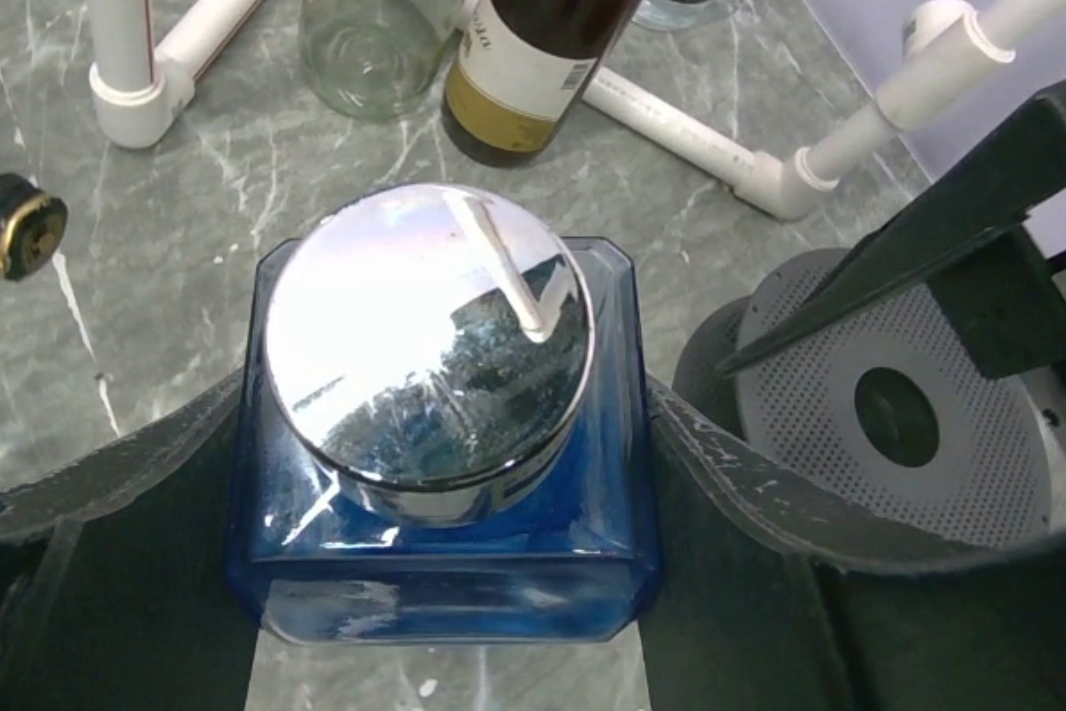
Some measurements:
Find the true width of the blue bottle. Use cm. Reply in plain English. Just about 6 cm.
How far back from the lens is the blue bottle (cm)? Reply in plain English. Around 10 cm.
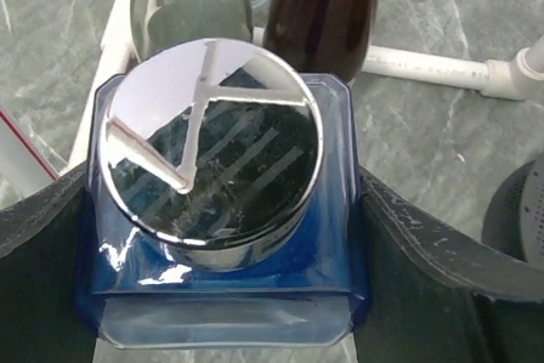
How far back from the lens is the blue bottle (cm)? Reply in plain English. Around 10 cm.
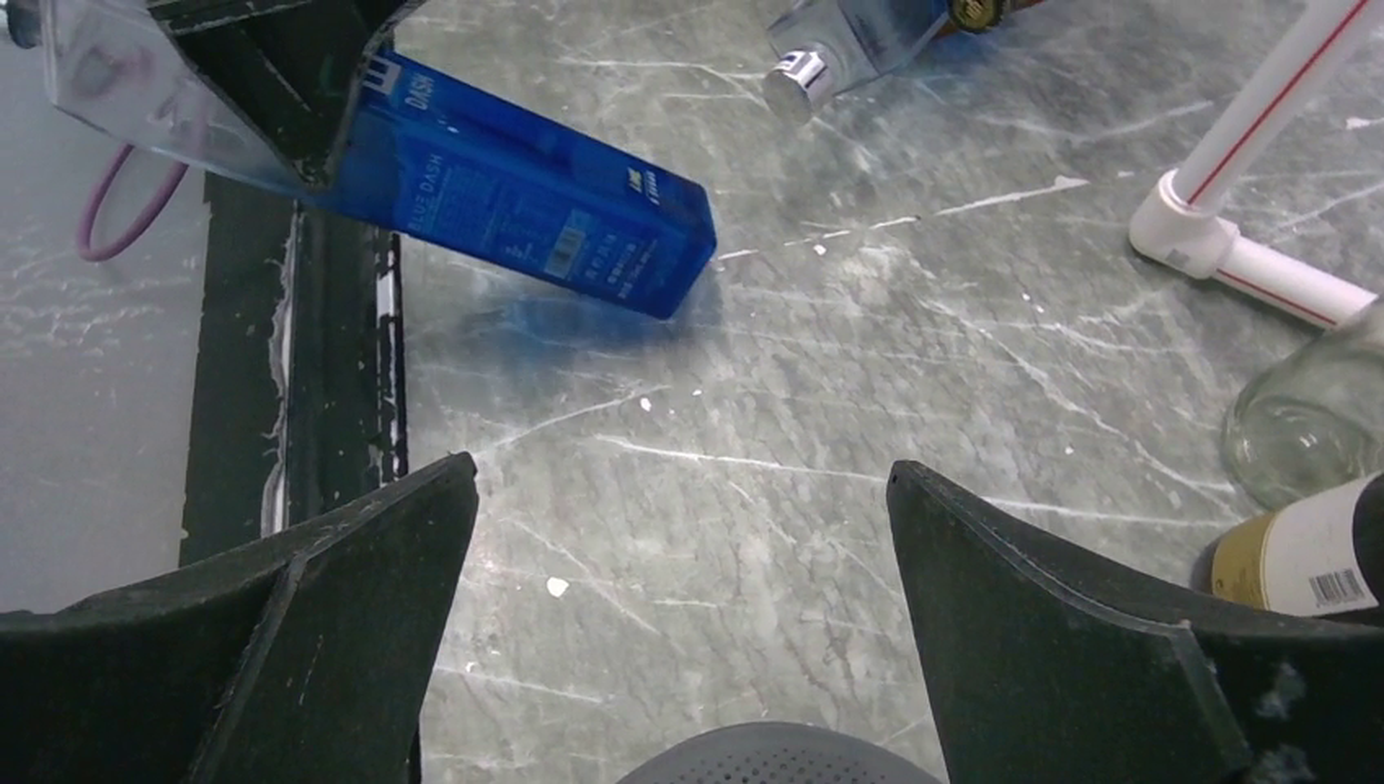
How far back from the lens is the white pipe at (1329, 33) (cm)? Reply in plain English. Around 28 cm.
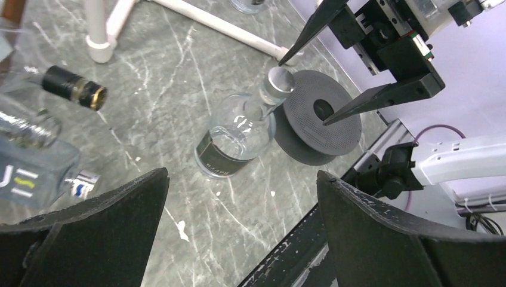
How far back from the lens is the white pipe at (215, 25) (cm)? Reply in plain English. Around 56 cm.
